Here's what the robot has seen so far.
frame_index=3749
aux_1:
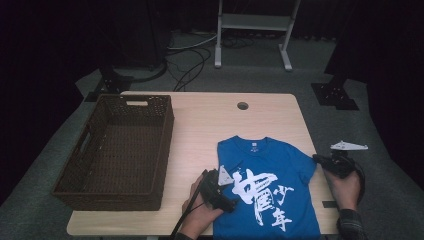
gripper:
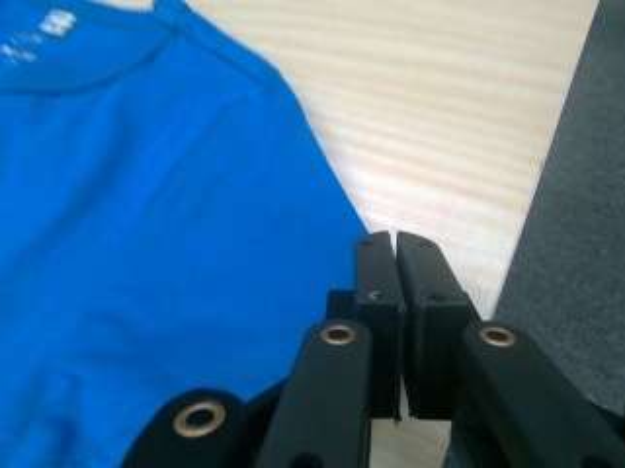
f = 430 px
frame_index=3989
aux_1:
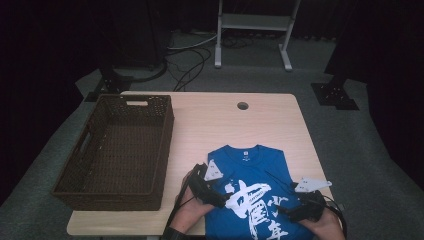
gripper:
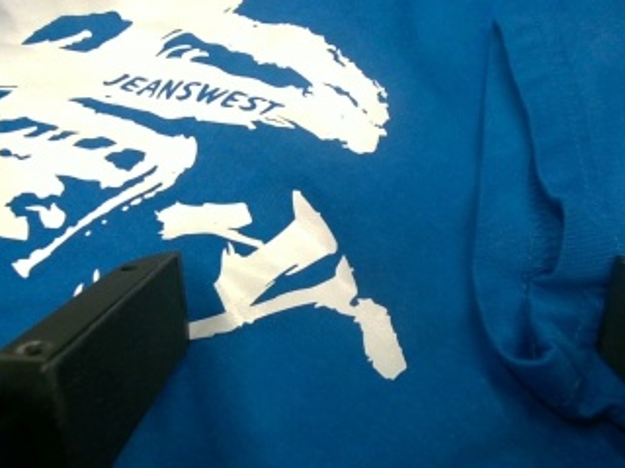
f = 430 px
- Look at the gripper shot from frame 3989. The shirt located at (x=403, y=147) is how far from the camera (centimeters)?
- The estimated depth of the shirt located at (x=403, y=147) from the camera is 9.8 cm.
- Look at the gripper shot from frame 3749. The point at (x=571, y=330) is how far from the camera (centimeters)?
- Looking through the camera, the point at (x=571, y=330) is about 75.6 cm away.
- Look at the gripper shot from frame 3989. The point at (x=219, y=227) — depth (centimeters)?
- The z-distance from the camera to the point at (x=219, y=227) is 9.4 cm.
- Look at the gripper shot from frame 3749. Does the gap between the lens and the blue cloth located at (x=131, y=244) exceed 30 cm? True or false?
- False.
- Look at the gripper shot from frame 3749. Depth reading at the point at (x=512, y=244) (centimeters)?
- The distance between the lens and the point at (x=512, y=244) is 12.4 cm.
